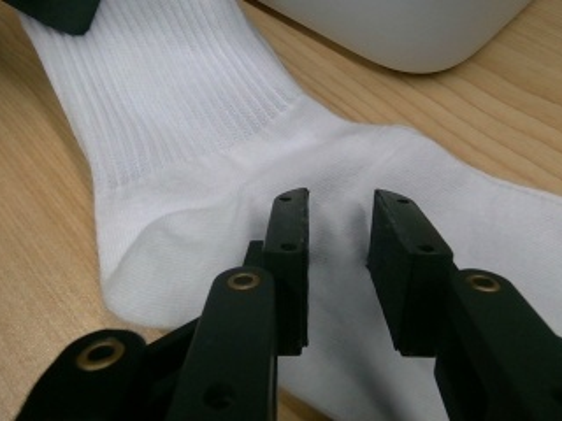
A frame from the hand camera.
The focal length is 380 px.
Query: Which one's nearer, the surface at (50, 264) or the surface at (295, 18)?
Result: The surface at (50, 264) is closer.
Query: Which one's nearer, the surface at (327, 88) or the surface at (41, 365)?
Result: The surface at (41, 365) is closer.
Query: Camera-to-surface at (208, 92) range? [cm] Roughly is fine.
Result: Maybe 14 cm.
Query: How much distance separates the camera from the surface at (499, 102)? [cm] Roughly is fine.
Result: Looks like 14 cm.
